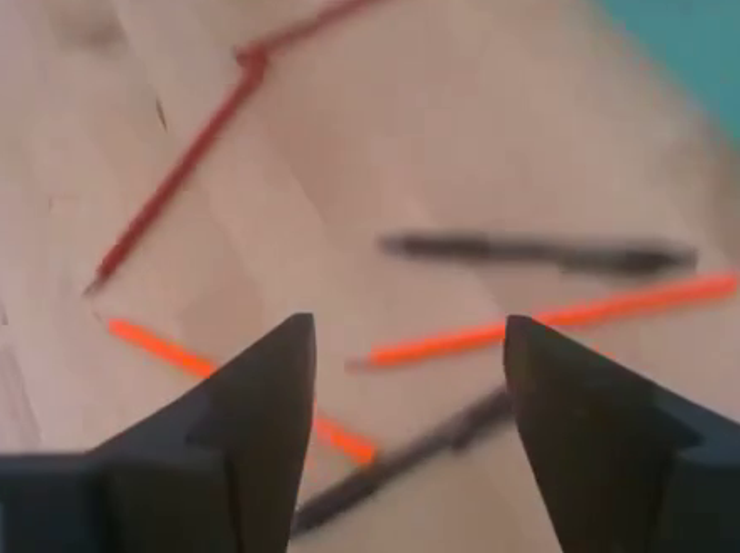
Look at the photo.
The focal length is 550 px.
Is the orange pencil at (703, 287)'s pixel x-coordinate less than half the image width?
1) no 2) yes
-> 1
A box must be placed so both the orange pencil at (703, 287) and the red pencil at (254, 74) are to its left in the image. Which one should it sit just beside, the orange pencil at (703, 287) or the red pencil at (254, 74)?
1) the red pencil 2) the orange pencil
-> 2
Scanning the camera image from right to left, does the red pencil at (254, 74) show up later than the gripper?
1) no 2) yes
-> 2
